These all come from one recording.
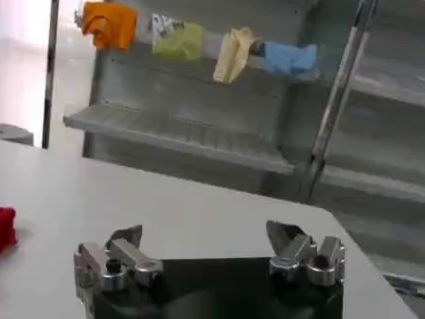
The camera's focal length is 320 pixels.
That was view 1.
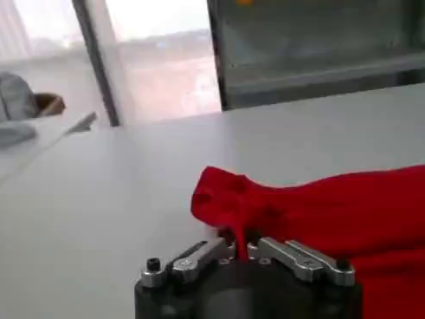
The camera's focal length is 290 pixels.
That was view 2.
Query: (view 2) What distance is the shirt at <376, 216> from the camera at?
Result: 23 centimeters
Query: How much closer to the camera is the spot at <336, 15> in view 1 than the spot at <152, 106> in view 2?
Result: 59 centimeters
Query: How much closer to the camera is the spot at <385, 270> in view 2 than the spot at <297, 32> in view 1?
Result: 128 centimeters
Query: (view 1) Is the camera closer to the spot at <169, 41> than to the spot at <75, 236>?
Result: no
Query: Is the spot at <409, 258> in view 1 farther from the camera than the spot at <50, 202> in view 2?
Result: yes
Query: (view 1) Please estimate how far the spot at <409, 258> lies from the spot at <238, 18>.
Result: 136 centimeters
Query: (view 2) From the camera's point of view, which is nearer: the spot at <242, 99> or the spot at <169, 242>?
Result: the spot at <169, 242>
